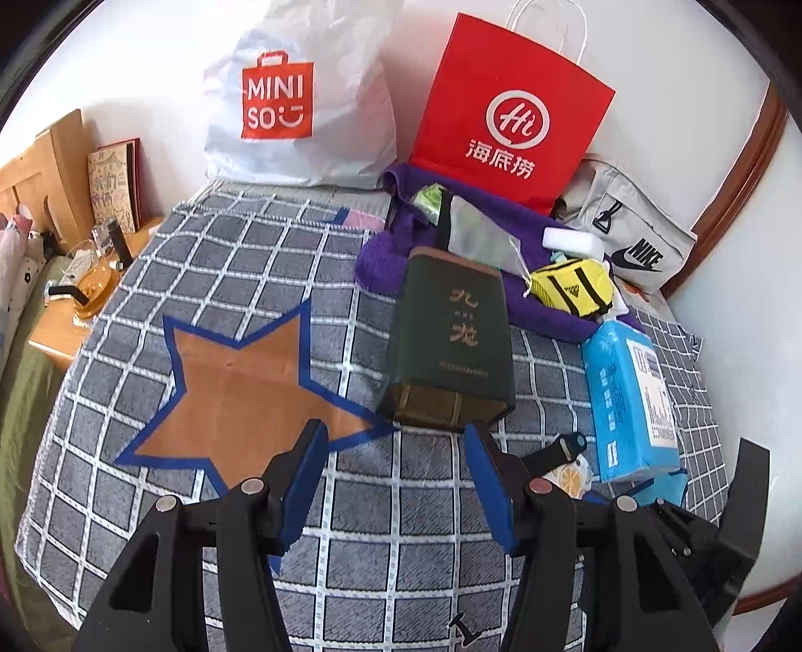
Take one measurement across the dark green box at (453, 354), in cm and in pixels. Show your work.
Real size ≈ 13.1 cm
Edges: (441, 429), (470, 260)
Apparent size = √((470 - 441)² + (429 - 260)²) = 171 px
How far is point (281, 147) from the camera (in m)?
0.268
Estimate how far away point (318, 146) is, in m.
0.274
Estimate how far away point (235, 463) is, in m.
0.168
